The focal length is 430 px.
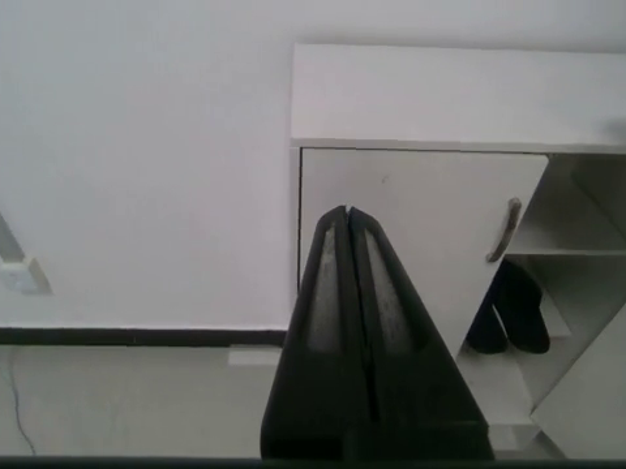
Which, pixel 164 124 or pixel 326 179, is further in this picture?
pixel 164 124

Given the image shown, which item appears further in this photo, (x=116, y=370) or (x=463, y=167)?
(x=116, y=370)

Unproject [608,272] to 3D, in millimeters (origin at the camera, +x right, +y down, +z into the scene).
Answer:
(397, 52, 569)

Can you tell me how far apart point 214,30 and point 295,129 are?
0.845 feet

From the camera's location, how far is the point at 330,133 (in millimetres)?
342

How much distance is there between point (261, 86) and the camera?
558 mm

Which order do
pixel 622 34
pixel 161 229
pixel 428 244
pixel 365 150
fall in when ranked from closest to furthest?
pixel 365 150 → pixel 428 244 → pixel 622 34 → pixel 161 229

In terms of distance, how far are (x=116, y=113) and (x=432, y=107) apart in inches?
16.69

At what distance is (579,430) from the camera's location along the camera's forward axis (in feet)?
2.087

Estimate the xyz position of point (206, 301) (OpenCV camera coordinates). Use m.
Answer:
(-0.212, 0.133, 0.847)

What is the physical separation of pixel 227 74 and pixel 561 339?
635 millimetres

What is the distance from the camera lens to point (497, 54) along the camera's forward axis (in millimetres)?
514

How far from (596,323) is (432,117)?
42.9 centimetres

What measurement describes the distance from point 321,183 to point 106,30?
0.355 meters

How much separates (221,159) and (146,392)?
0.529 metres

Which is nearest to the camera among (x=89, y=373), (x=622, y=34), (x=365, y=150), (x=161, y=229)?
(x=365, y=150)

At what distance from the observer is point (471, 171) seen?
361 mm

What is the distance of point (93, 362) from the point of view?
0.898 m

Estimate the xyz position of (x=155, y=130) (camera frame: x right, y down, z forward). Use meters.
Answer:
(-0.219, -0.145, 0.596)

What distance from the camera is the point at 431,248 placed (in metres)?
0.421

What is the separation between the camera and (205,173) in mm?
643

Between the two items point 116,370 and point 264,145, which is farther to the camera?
point 116,370

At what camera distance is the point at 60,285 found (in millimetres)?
805
